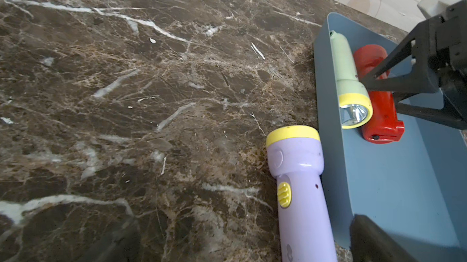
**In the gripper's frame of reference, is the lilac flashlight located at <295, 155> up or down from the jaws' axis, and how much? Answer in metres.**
The up/down move of the end effector in its own frame that lines it up with the lilac flashlight located at <295, 155> is 0.023 metres down.

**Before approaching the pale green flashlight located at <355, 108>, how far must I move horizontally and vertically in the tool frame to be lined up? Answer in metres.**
It's 0.115 metres to the right and 0.023 metres down in the gripper's frame.

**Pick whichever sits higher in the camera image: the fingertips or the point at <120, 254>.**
In the camera image, the fingertips appear higher than the point at <120, 254>.

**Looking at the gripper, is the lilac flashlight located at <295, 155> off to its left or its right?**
I'm going with right.

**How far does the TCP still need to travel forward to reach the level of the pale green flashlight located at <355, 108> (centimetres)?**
Looks like 14.3 centimetres.

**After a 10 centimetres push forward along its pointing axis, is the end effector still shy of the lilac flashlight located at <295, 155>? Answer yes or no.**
no

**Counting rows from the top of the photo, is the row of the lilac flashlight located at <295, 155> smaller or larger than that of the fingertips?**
The row number is smaller for the lilac flashlight located at <295, 155>.

